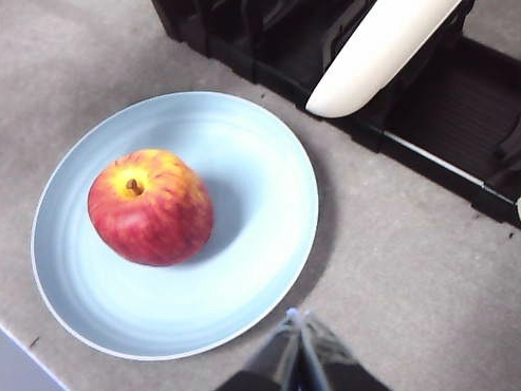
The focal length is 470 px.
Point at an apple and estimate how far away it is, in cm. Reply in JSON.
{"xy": [150, 205], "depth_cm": 27.6}
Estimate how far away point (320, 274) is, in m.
0.33
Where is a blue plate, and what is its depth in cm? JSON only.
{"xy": [129, 310], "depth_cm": 32.2}
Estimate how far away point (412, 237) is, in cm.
32.7
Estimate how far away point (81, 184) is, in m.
0.35
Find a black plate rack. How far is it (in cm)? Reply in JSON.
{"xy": [467, 114], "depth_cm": 35.6}
